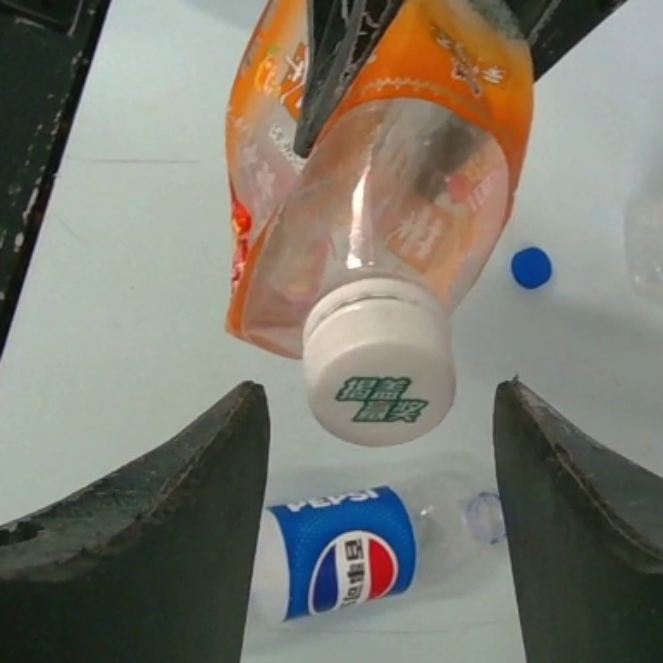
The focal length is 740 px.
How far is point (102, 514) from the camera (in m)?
0.083
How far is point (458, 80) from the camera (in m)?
0.167
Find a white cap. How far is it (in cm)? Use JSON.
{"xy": [377, 328], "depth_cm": 13.8}
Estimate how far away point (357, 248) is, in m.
0.153
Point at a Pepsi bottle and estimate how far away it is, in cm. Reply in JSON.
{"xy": [377, 539], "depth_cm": 39.2}
